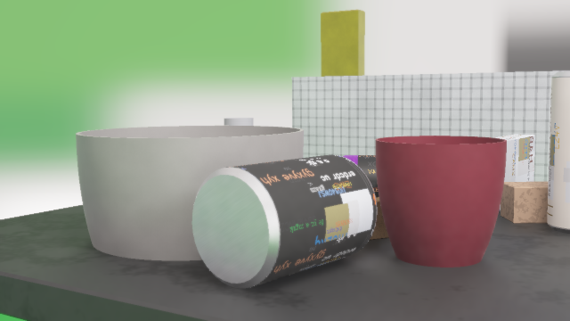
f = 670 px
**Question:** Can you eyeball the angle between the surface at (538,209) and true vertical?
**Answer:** ~0 deg

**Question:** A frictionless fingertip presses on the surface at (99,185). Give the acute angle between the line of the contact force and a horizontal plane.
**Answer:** ~4 deg

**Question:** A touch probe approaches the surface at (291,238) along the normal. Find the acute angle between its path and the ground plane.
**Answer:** ~5 deg

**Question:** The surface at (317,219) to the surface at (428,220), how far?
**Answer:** ~3.2 inches

